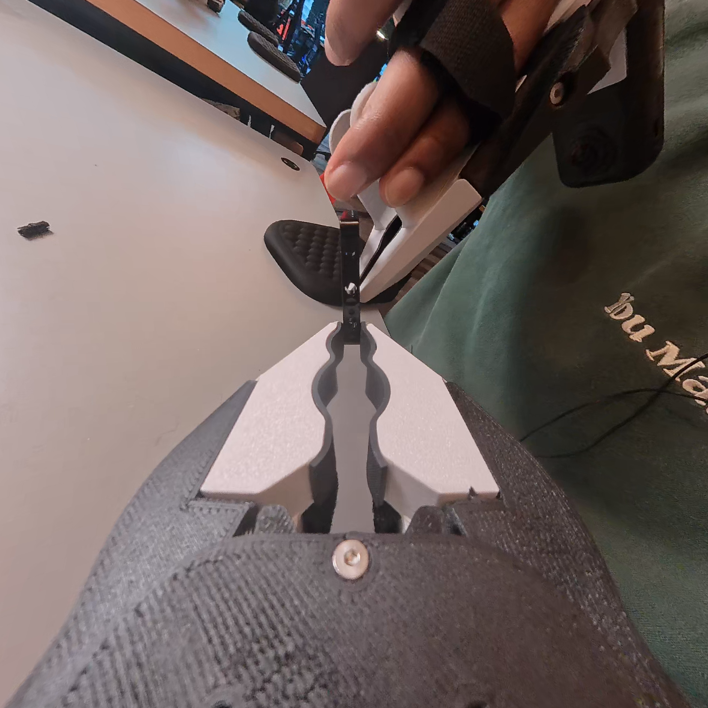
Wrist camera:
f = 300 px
> Okay, the thin black bar @ 350,265 versus the loose black pin @ 33,229: which one's closer to the camera?
thin black bar
> Please report the distance between the lens and pixel 100,167. Measure in cm.
25.7
> For this photo, is the grey table @ 129,265 or pixel 87,13 closer to the camera?
grey table @ 129,265
> Give me the depth of pixel 692,322. Measure in cm.
16.9
> Less than 140cm from the camera: is that where pixel 301,2 is? True or false?
False.
> Work out how far pixel 682,525 is from the camera's viewpoint. Measure in cm.
16.6
